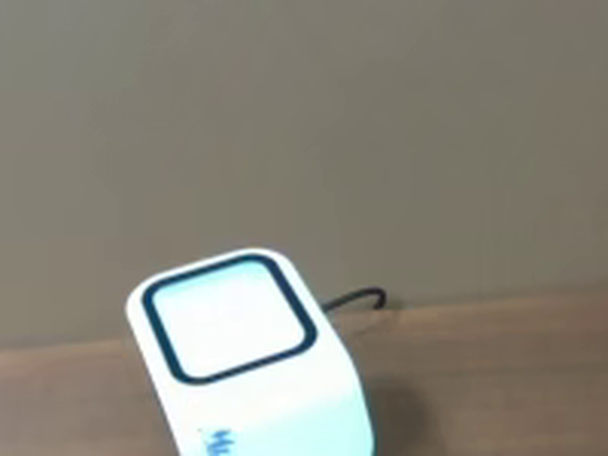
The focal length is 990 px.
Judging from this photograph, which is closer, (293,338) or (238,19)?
(293,338)

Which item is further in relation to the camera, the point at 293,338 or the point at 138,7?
the point at 138,7

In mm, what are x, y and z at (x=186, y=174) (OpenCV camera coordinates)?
(-73, -32, 634)

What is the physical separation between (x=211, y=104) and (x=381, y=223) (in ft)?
0.416

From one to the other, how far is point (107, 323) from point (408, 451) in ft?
0.944

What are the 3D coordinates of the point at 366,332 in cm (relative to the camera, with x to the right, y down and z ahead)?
(3.9, 6.6, 61.1)

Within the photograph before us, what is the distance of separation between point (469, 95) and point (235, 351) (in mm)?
220

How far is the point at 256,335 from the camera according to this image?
1.543 feet

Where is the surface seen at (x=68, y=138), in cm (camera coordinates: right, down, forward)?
(-14.9, -5.5, 64.0)

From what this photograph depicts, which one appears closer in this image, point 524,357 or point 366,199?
point 524,357

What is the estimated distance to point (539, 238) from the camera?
60.3 cm

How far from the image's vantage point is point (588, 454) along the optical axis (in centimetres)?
43.8

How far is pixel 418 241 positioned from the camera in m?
0.620

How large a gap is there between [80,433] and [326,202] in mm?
205

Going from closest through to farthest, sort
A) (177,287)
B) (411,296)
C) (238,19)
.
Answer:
1. (177,287)
2. (238,19)
3. (411,296)

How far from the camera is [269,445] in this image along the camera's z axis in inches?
17.28

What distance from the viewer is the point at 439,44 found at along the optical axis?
57.4 centimetres

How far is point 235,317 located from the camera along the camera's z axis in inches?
18.98

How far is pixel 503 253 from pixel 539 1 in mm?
151

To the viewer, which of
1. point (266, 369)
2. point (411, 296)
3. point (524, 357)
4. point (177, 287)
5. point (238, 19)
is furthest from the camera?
point (411, 296)

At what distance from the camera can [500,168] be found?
59.3 cm

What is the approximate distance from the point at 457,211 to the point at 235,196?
5.50 inches

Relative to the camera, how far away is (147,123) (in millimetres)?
626
